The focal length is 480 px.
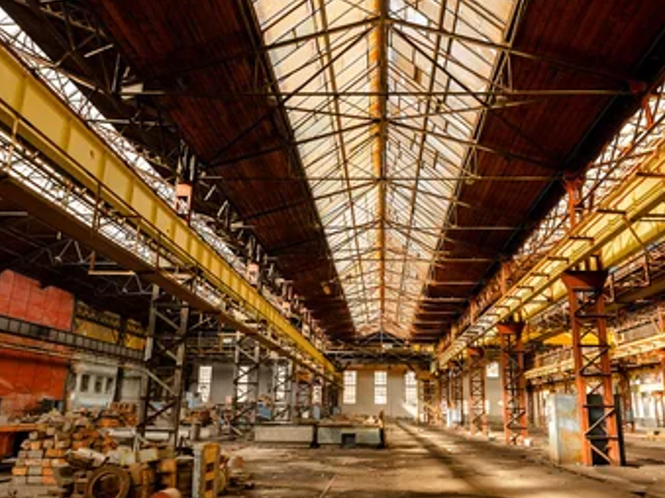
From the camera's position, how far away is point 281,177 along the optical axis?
1619 cm

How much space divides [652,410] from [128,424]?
4059 centimetres

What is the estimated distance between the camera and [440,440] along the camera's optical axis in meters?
25.6

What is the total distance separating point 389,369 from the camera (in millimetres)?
52598

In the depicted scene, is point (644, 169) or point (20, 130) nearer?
point (20, 130)

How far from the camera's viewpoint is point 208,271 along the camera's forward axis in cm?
1380

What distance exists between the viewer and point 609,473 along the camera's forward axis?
1173 cm

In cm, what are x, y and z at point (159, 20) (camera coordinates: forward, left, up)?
(1045, 343, 462)

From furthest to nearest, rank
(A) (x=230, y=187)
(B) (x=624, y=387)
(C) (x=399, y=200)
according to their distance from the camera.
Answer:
(B) (x=624, y=387), (C) (x=399, y=200), (A) (x=230, y=187)

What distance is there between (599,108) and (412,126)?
5264 mm

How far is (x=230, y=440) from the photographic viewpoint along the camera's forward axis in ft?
77.3

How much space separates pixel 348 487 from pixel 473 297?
19.1m

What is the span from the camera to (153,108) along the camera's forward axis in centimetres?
1338

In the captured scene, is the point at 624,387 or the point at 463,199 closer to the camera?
the point at 463,199

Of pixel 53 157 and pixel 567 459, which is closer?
pixel 53 157

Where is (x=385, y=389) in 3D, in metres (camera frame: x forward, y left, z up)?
(52.42, -6.14, -15.61)

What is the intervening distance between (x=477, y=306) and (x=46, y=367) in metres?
27.3

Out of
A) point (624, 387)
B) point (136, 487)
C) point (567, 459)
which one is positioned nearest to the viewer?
point (136, 487)

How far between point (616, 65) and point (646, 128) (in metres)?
1.60

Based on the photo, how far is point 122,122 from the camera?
12.9 m

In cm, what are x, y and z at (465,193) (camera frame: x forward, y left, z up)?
(1663, -476, 192)

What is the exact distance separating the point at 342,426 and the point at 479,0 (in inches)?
749

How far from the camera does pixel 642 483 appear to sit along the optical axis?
410 inches
